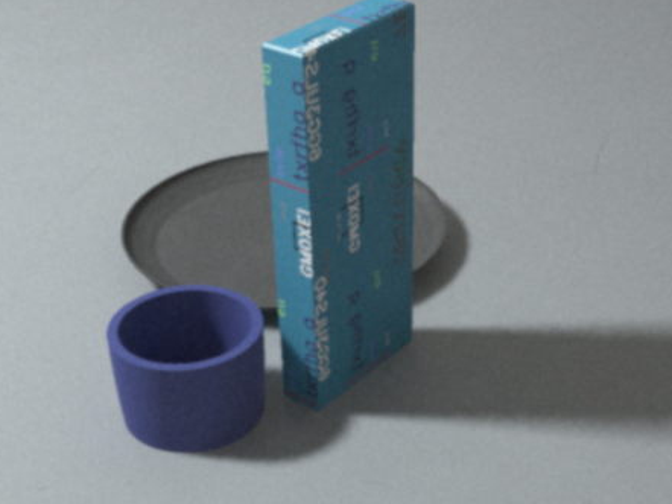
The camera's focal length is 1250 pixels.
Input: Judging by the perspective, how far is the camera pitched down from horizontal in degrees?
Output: 30°
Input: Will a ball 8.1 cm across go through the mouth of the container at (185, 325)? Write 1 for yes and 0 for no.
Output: 0
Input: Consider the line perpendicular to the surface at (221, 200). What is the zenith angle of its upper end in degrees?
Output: 0°
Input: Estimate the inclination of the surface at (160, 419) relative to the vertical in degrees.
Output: 3°
